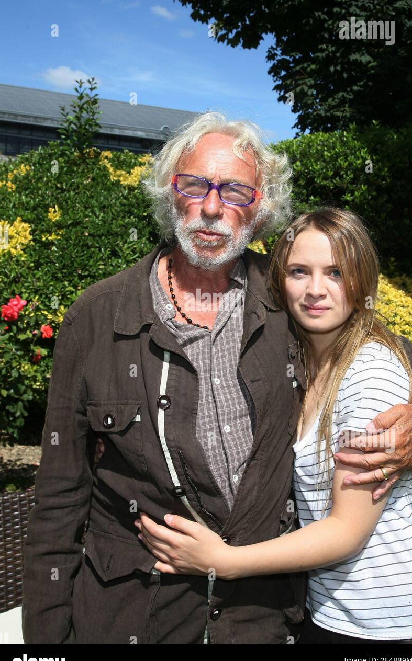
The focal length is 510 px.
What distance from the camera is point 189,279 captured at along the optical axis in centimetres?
210

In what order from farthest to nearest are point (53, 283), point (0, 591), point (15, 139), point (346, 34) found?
point (15, 139) > point (346, 34) > point (53, 283) > point (0, 591)

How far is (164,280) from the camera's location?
2.12m

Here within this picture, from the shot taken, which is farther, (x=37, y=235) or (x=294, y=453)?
(x=37, y=235)

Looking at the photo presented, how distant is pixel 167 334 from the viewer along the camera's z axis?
1800 millimetres

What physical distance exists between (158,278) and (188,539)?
0.99 metres

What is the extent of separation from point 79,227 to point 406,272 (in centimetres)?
451

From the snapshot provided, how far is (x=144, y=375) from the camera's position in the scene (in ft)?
5.80

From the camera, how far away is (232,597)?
175 centimetres

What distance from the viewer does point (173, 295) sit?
203cm

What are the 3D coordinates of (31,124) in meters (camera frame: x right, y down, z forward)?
(-4.94, -5.84, 14.42)

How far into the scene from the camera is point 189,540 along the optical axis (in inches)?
64.8

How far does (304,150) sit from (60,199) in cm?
336

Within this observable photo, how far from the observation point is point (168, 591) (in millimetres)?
1722

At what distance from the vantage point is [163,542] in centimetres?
167

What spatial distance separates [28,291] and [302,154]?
408cm

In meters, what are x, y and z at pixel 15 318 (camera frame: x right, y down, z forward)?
(-1.42, -0.09, 3.82)

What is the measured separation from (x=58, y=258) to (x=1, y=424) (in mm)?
1402

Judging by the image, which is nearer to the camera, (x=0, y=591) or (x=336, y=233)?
(x=336, y=233)

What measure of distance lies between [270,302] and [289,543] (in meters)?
0.89

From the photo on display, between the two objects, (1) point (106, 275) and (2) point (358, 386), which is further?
(1) point (106, 275)

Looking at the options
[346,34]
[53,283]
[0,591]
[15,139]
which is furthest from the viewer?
[15,139]

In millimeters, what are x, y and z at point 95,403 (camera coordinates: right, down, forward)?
(-381, 252, 1764)
